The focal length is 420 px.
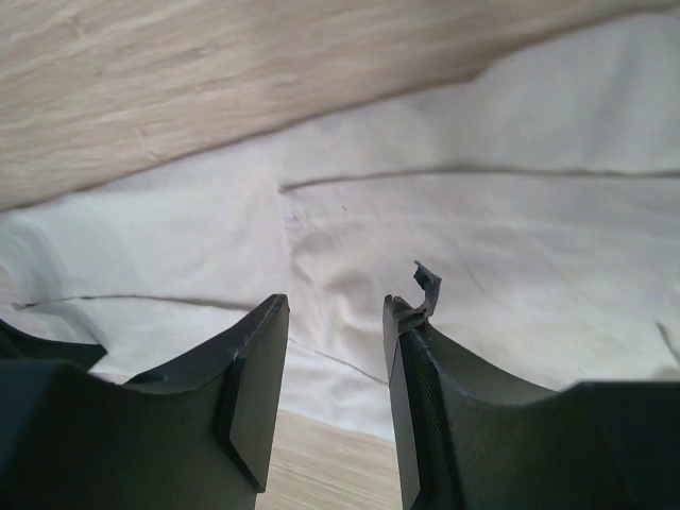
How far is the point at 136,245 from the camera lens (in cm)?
33.2

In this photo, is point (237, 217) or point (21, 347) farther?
point (21, 347)

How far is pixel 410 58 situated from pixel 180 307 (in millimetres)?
272

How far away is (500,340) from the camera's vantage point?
0.22m

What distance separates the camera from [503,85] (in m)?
0.16

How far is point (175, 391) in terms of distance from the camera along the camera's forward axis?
6.1 centimetres

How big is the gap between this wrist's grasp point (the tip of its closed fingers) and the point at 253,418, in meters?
0.06

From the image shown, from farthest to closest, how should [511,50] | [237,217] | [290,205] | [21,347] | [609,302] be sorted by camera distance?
1. [21,347]
2. [237,217]
3. [290,205]
4. [609,302]
5. [511,50]

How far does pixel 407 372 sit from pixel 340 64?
14.1cm

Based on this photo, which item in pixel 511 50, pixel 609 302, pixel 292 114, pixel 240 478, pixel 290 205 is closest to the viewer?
pixel 240 478

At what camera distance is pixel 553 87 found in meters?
0.15

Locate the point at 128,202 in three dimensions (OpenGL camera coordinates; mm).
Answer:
(-159, 39, -307)

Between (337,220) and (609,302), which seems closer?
(609,302)

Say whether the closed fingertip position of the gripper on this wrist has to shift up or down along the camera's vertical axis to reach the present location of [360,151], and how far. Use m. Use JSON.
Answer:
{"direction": "up", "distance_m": 0.068}

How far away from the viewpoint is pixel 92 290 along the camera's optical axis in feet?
1.34

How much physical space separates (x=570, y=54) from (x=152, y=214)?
0.890ft

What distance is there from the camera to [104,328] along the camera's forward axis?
1.452 ft

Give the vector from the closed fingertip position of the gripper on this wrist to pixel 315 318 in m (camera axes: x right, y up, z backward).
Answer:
(-0.015, -0.024, -0.126)

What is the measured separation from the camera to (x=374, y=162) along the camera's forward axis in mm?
201

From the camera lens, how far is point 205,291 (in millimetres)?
319

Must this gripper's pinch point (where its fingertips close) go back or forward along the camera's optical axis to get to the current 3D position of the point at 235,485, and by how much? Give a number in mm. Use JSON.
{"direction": "back", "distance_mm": 68}

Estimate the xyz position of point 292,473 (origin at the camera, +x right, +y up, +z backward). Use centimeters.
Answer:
(-4.9, -21.9, -41.4)

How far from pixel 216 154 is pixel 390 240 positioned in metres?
0.12

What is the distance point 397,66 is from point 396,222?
0.07 m

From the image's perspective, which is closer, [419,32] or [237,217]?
[419,32]

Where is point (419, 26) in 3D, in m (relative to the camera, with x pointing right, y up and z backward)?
(0.031, 0.090, -0.163)

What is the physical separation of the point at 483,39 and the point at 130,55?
0.20m
